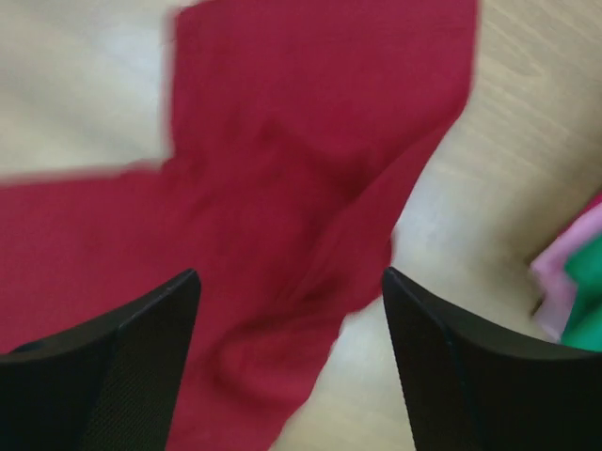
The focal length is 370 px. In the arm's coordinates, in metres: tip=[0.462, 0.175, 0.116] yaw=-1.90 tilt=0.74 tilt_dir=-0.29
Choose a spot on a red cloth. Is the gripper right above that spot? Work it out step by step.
Red cloth: pixel (314, 107)
Spot straight below the gripper: (298, 239)
Error right in the image ~ 0.010 m
Error up in the image ~ 0.083 m
Image right, in the arm's axes = (cos(yaw), sin(yaw)) = (cos(-1.90), sin(-1.90)) = (-0.323, -0.946)
Image up, in the arm's axes = (-sin(yaw), cos(yaw)) = (0.946, -0.323)
Move = error right * image right + error up * image up = 0.010 * (-0.323, -0.946) + 0.083 * (0.946, -0.323) = (0.075, -0.036) m
Target = tip + move = (0.462, 0.175) + (0.075, -0.036) = (0.537, 0.139) m
Distance to move = sqrt(0.075**2 + (-0.036)**2) = 0.083 m
Lined up (within 0.02 m)? 0.083 >= 0.02, so no
